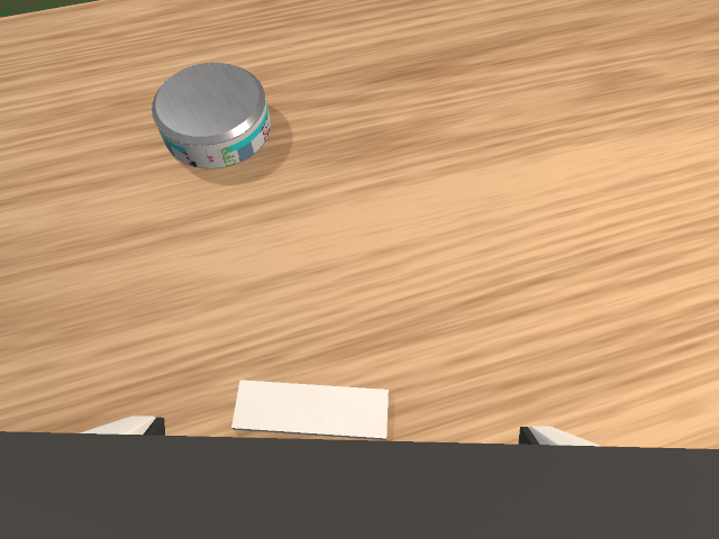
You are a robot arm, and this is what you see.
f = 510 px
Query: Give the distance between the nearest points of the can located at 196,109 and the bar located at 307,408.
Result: 0.17 m
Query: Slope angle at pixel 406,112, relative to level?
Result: 0°
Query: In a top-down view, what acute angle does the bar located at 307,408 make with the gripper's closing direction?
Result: 3°
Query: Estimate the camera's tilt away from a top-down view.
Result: 28°
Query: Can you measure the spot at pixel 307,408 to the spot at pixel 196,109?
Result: 0.23 m
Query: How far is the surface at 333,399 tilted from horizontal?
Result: 0°
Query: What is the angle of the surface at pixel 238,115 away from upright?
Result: 90°
